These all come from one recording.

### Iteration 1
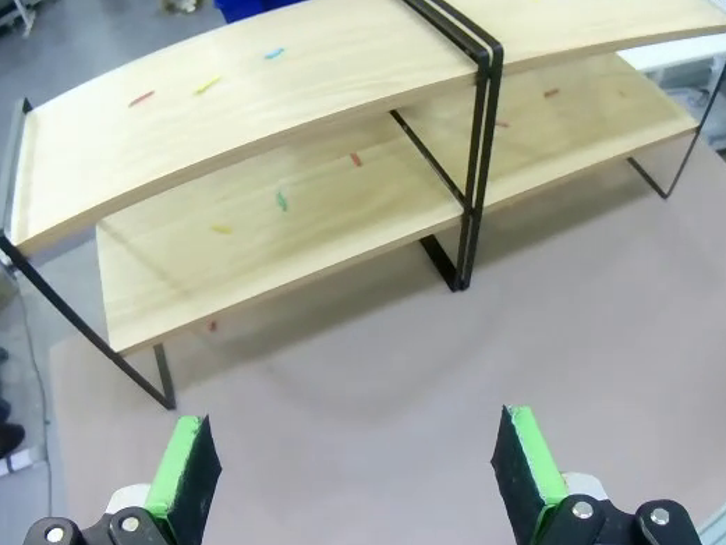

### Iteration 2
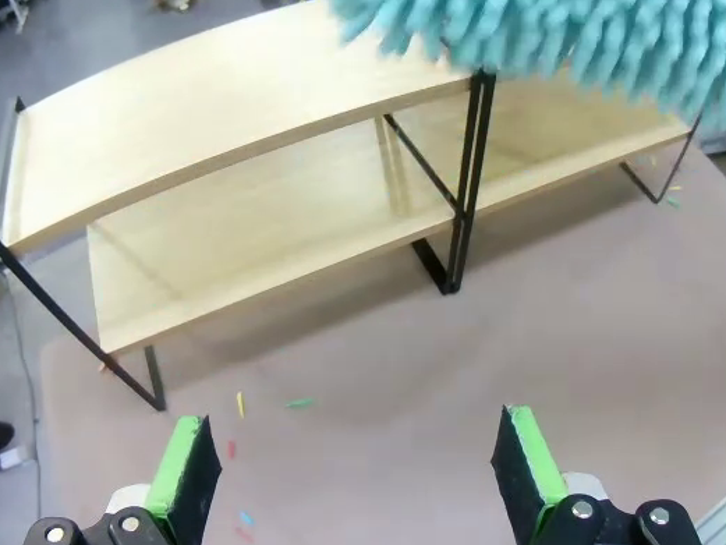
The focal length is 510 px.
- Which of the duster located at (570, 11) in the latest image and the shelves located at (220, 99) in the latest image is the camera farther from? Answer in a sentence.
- From the camera's viewpoint, the farther of the duster located at (570, 11) in the latest image and the shelves located at (220, 99) in the latest image is the shelves.
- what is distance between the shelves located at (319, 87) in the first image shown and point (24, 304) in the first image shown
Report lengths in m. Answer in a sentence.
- A straight line from the shelves located at (319, 87) in the first image shown to point (24, 304) in the first image shown would be 1.846 meters long.

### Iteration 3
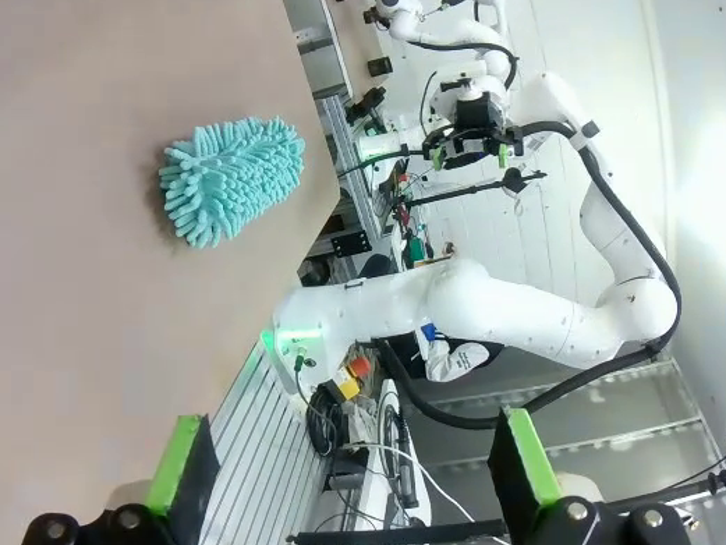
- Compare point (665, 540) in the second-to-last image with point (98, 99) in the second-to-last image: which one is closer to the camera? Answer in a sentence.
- Of point (665, 540) in the second-to-last image and point (98, 99) in the second-to-last image, the lower depth value goes to point (665, 540) in the second-to-last image.
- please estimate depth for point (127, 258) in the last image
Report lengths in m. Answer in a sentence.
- The range from the camera to point (127, 258) in the last image is 0.373 meters.
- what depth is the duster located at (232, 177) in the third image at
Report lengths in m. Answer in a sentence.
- The camera sees the duster located at (232, 177) in the third image at a depth of 0.456 meters.
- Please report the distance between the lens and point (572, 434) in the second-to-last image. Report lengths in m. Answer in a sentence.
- The distance between the camera and point (572, 434) in the second-to-last image comes out to 0.557 meters.
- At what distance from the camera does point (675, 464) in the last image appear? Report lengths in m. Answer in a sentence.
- By my estimate, point (675, 464) in the last image is 2.752 meters from the camera.
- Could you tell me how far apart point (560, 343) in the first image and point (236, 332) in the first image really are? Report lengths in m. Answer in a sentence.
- Point (236, 332) in the first image lies at a distance from point (560, 343) in the first image of about 0.426 meters.
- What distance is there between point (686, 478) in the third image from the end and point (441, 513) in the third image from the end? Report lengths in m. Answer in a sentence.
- The segment joining point (686, 478) in the third image from the end and point (441, 513) in the third image from the end has a length of 0.315 meters.
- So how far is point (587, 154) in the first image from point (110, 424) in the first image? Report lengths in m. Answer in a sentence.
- In the real scene, point (587, 154) in the first image and point (110, 424) in the first image are separated by 0.701 meters, point to point.
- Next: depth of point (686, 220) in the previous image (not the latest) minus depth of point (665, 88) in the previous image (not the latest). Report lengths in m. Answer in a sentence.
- The distance from the camera to point (686, 220) in the previous image (not the latest) exceeds that to point (665, 88) in the previous image (not the latest) by 0.524 meters.
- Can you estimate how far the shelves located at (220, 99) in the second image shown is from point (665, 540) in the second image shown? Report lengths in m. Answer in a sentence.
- The Euclidean distance from point (665, 540) in the second image shown to the shelves located at (220, 99) in the second image shown measures 0.403 meters.
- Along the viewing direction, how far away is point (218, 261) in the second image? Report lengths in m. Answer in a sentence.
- Seen from the camera, point (218, 261) in the second image lies at a depth of 0.525 meters.
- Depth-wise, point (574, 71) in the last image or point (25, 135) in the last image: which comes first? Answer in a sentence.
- Checking point (574, 71) in the last image against point (25, 135) in the last image, the one with less depth is point (25, 135) in the last image.
